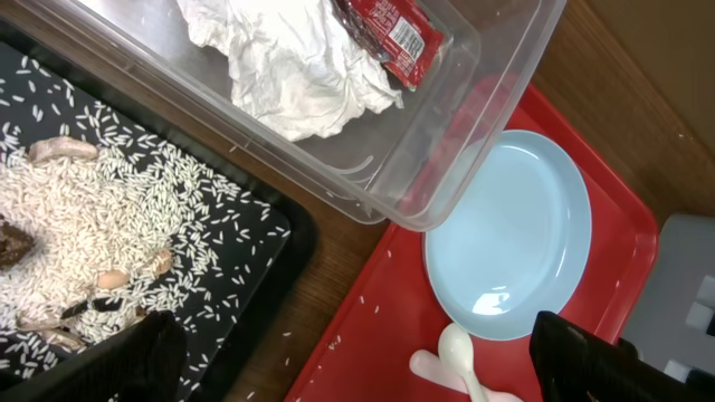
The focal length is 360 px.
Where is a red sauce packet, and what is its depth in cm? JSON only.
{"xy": [396, 20], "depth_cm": 26.4}
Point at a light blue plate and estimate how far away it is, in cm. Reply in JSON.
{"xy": [507, 247], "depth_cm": 33.8}
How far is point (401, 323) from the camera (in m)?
0.305
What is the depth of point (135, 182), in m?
0.228
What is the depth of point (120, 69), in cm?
22.2
